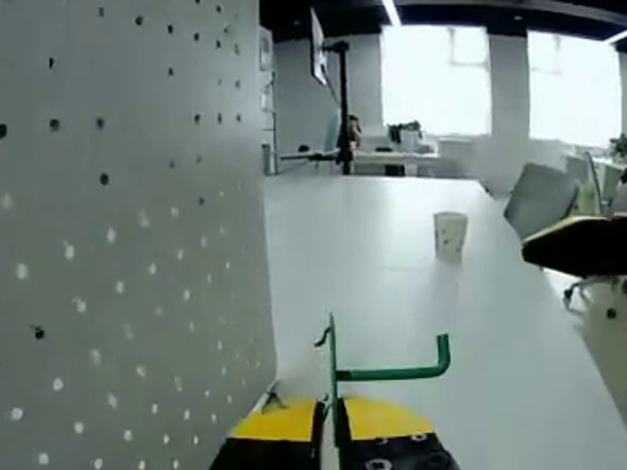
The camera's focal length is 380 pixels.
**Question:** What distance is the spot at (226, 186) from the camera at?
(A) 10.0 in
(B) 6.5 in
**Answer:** (A) 10.0 in

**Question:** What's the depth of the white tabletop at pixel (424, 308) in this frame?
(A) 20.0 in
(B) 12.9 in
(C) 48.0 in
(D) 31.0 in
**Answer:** (A) 20.0 in

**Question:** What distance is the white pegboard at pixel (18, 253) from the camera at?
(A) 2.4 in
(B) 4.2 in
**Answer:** (B) 4.2 in

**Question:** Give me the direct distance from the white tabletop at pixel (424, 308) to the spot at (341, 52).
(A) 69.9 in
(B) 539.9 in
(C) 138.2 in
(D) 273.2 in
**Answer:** (A) 69.9 in

